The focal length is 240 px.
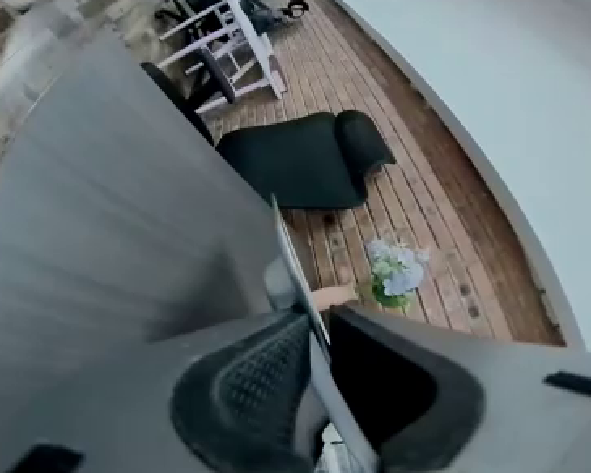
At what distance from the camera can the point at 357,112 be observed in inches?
35.39

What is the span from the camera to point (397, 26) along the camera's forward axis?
3.262 ft

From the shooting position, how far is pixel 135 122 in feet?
0.779

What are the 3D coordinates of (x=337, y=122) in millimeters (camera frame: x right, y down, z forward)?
(173, -471, 926)

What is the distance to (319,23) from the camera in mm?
1500

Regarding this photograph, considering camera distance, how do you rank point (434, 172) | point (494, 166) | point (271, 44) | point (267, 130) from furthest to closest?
point (271, 44) > point (267, 130) > point (434, 172) > point (494, 166)

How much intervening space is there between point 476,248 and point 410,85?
863 millimetres

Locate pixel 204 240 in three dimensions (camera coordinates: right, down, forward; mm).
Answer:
(-123, 8, 328)

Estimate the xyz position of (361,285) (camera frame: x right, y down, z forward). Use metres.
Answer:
(0.215, 0.167, 0.797)

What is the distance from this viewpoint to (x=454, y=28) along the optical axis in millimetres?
851

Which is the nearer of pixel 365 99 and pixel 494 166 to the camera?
pixel 494 166

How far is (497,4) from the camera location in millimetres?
800

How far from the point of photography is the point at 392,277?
532 mm

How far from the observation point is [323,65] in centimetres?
126.4

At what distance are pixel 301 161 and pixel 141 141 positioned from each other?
2.227ft

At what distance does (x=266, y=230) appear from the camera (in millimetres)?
547

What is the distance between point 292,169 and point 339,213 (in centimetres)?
24.2

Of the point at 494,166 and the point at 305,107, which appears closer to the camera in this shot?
the point at 494,166

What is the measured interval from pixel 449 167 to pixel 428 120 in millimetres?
264

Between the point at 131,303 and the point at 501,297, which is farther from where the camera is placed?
the point at 501,297

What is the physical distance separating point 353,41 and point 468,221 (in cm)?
138.2

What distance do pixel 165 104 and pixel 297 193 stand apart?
1.793 ft

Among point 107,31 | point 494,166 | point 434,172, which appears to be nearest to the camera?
point 107,31
